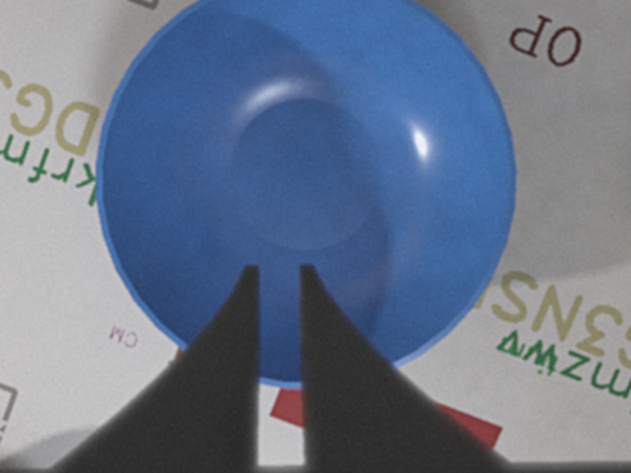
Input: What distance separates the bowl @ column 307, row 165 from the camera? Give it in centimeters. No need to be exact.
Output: 39 cm
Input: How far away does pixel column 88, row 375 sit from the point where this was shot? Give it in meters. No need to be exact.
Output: 0.41 m
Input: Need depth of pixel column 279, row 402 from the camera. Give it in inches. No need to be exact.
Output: 16 in
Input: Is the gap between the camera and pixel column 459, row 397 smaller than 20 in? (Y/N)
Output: Y
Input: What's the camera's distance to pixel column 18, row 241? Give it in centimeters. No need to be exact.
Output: 40 cm
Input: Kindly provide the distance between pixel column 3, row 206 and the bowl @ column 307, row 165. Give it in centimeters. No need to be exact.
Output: 16 cm
